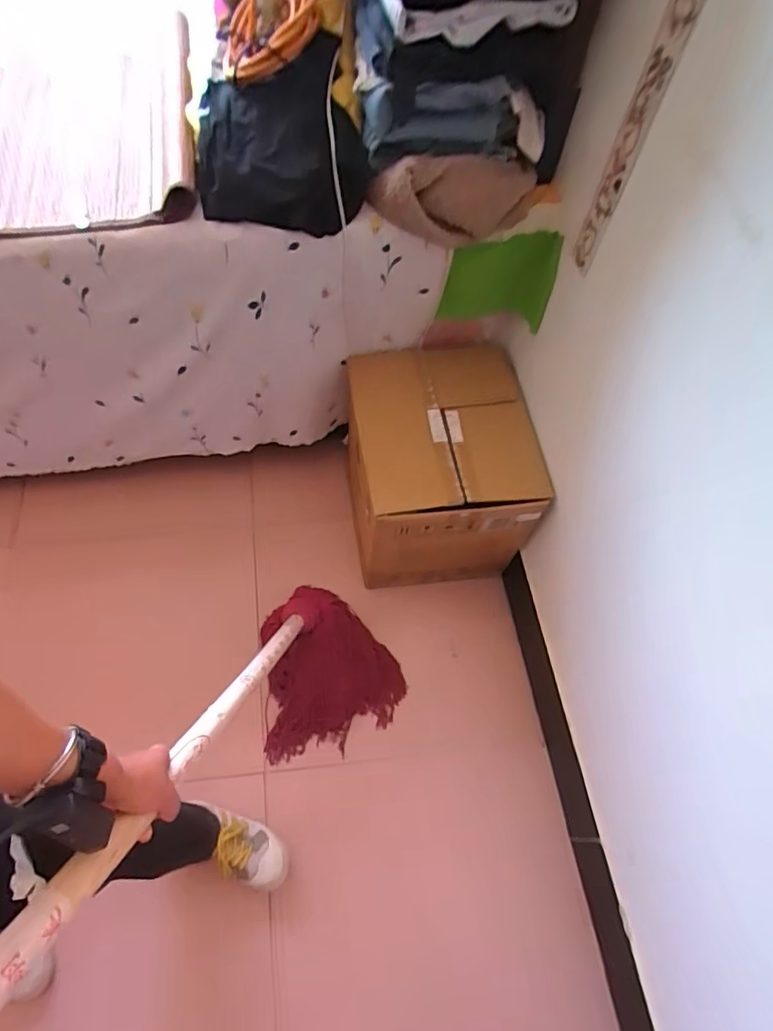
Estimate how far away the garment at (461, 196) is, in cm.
83.2
